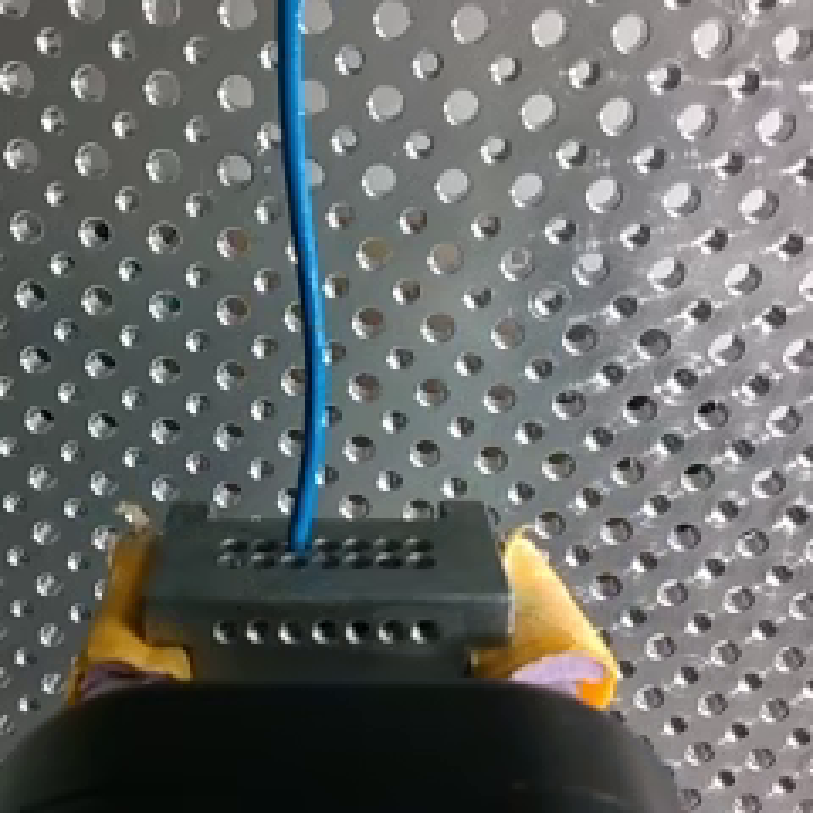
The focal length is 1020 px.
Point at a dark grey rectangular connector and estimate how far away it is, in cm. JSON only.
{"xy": [370, 608], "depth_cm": 11.4}
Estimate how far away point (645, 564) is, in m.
0.319
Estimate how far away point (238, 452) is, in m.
0.316
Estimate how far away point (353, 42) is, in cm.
26.5
